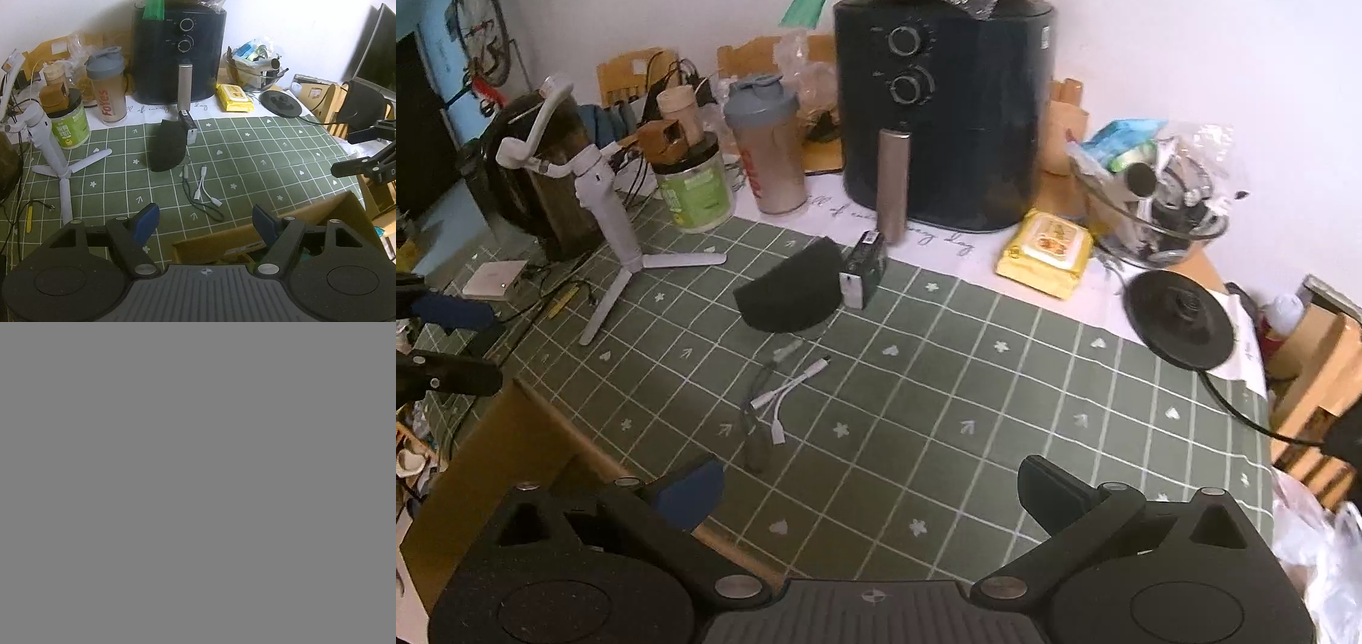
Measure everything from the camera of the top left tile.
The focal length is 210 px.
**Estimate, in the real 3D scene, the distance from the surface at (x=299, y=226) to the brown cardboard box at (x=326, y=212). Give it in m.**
0.231 meters.

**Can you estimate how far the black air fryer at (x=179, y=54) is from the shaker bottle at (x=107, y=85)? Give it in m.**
0.190 meters.

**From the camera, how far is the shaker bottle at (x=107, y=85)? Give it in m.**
0.414 meters.

